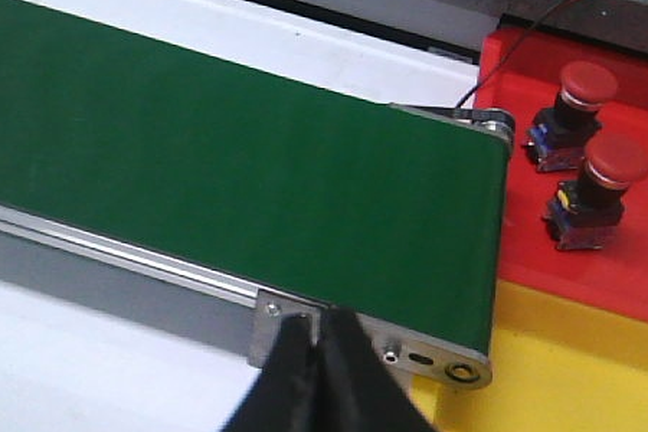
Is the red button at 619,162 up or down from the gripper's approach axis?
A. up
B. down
B
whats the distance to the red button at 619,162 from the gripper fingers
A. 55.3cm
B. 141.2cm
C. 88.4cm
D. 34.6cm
D
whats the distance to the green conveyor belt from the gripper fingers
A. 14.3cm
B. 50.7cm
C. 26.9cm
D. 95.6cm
C
